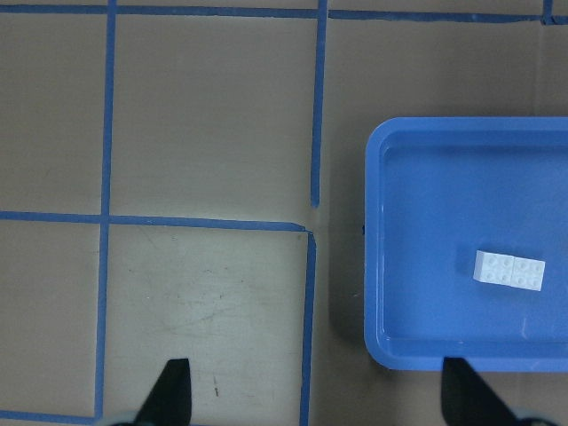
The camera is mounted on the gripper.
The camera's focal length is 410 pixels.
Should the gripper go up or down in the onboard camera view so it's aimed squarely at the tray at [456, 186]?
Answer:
up
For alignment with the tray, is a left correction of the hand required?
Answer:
Nope
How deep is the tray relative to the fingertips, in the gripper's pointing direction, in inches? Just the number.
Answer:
12.0
